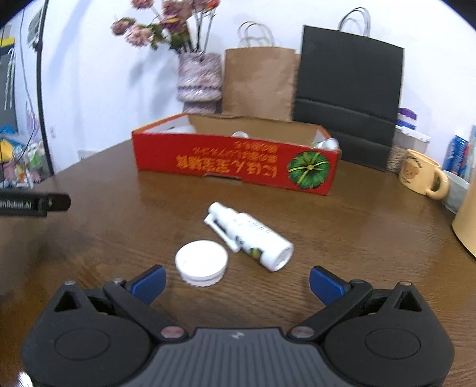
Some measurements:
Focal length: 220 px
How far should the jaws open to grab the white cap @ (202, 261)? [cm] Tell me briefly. 4cm, roughly.
